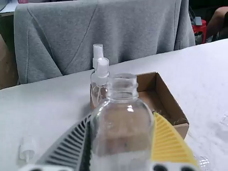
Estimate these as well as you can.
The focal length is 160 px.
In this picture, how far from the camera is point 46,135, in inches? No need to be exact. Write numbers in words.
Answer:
thirteen inches
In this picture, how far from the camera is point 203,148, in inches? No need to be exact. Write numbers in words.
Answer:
eleven inches
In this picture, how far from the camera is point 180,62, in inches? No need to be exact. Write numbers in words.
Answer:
twenty inches
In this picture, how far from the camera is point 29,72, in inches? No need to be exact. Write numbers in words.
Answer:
eighteen inches
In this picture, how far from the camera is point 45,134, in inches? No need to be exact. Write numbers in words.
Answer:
thirteen inches
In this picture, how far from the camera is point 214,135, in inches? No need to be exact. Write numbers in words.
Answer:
twelve inches
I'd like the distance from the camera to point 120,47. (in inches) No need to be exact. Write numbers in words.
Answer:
nineteen inches
